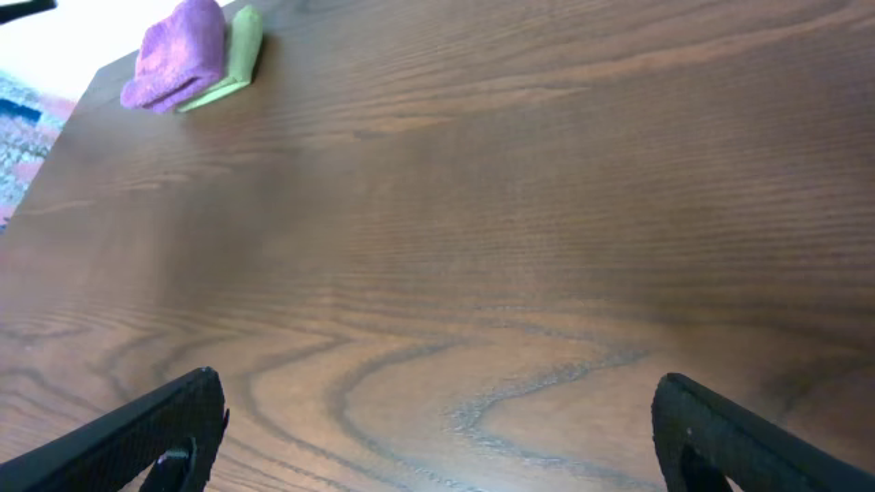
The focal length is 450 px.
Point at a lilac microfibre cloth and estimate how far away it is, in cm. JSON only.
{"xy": [181, 60], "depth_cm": 53.3}
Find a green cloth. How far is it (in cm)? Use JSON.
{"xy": [244, 36], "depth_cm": 54.3}
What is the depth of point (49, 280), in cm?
58.1
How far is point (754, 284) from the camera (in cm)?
21.3
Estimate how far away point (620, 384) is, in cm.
22.2
